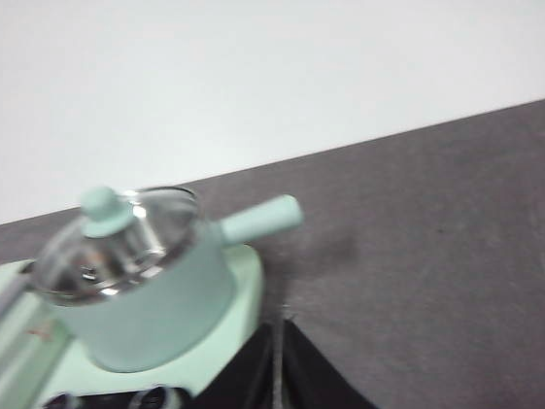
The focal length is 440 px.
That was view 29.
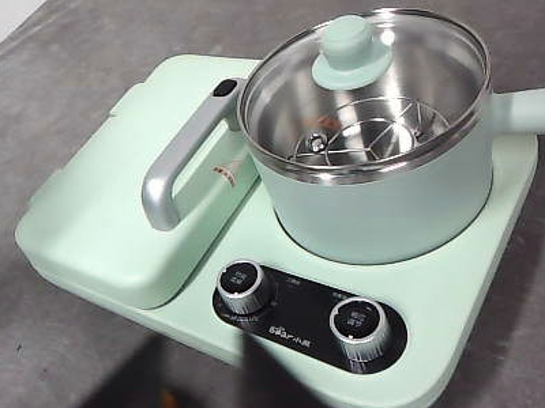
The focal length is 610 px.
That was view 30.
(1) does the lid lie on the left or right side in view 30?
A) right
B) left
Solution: A) right
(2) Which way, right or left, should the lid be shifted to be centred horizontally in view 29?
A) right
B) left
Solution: A) right
